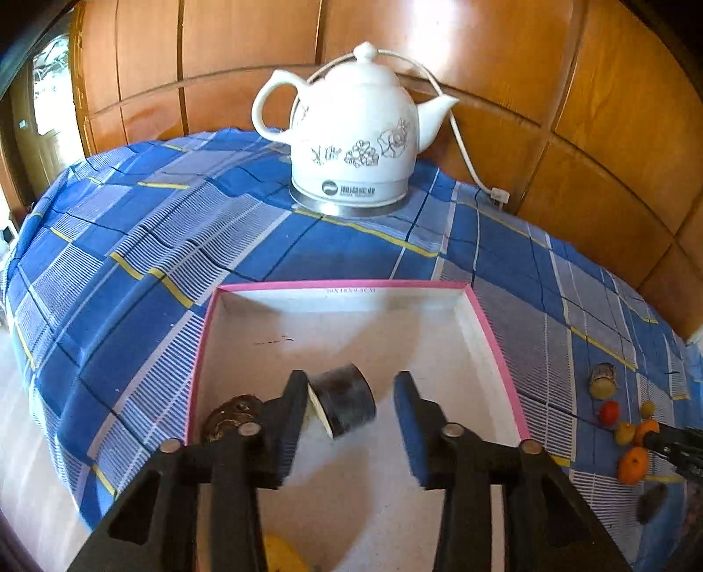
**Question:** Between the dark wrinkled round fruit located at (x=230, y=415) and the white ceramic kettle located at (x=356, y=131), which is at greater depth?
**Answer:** white ceramic kettle

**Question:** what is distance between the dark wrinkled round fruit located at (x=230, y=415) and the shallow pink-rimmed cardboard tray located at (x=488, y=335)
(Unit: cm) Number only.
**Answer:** 16.7

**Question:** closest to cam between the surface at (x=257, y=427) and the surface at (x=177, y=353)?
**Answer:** surface at (x=257, y=427)

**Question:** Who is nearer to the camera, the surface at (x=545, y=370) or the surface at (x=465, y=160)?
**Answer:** surface at (x=545, y=370)

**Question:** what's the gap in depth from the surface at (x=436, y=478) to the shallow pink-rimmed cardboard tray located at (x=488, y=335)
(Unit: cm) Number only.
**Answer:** 10.7

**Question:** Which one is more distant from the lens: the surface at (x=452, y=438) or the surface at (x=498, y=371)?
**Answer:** surface at (x=498, y=371)

